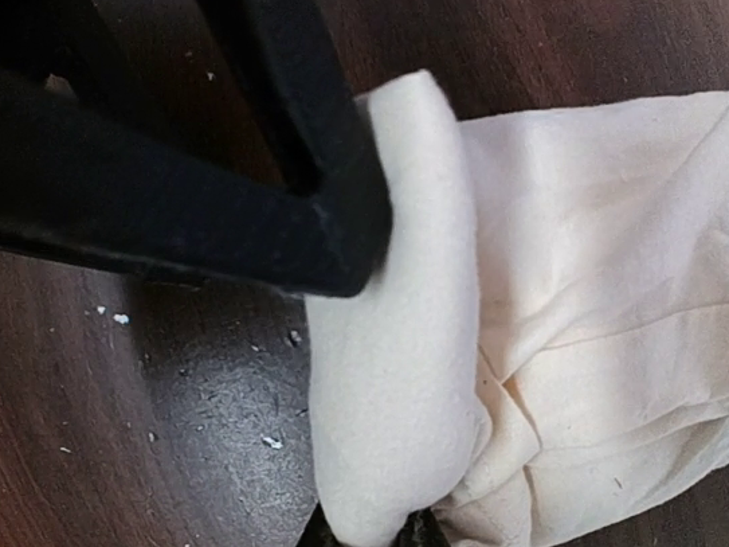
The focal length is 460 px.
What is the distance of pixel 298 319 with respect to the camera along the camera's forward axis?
0.332 feet

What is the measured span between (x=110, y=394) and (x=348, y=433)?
0.262 ft

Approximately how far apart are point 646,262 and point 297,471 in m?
0.092

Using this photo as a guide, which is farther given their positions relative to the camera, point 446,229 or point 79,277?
point 79,277

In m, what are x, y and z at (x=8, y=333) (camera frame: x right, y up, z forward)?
(-0.111, -0.019, 0.112)

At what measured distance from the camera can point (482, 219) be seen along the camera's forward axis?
0.088m

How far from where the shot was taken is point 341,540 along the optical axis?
0.069 meters

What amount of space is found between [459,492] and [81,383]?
0.104m

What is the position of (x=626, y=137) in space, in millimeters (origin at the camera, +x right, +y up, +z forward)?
(56, 29, 83)

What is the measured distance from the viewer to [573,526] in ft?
0.297

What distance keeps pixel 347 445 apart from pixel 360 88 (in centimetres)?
7.4

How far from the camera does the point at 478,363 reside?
87 millimetres

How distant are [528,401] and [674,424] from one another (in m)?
0.036

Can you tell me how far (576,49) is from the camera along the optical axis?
0.297 feet

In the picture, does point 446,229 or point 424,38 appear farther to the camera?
point 424,38

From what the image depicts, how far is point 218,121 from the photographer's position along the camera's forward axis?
0.328 feet

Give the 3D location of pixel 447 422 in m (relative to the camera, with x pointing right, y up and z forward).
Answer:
(0.012, -0.022, 0.065)

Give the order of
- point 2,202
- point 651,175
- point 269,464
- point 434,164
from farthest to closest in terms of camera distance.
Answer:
point 269,464
point 651,175
point 434,164
point 2,202

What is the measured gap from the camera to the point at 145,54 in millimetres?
101

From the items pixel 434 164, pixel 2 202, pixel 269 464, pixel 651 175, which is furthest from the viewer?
pixel 269 464

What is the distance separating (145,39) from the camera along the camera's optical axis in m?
0.101

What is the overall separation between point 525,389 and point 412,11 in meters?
0.088

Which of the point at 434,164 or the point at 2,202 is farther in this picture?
the point at 434,164
